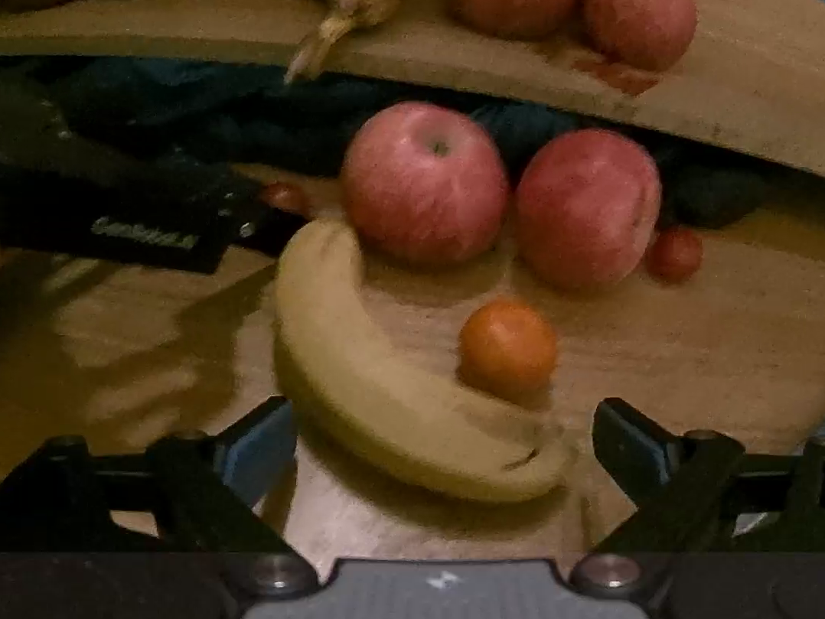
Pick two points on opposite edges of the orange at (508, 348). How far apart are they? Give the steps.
Physical span ~ 3.3 cm
Edge pixels: (460, 330), (555, 365)
Span in pixels = sqrt((555 - 460)**2 + (365 - 330)**2) = 101 px
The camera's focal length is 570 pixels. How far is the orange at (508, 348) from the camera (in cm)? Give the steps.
Depth = focal length * physical span / span in pixels = 570 * 3.3 / 101 = 18.6 cm
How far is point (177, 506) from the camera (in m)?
0.067
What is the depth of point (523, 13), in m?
0.251
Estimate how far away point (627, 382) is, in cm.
20.0
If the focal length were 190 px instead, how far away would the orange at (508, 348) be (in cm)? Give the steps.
Depth = focal length * physical span / span in pixels = 190 * 3.3 / 101 = 6.2 cm
